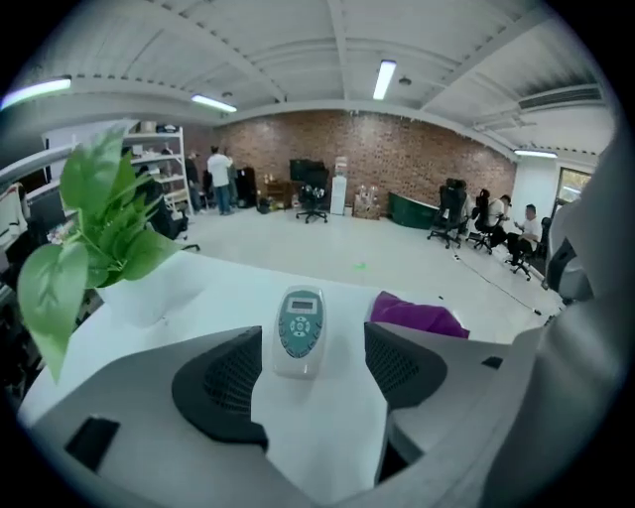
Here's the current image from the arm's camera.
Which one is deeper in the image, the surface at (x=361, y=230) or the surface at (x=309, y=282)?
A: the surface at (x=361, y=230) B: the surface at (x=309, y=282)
A
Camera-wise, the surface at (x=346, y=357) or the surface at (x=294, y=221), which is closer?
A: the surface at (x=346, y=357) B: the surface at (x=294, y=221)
A
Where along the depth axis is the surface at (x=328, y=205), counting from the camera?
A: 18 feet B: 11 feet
B
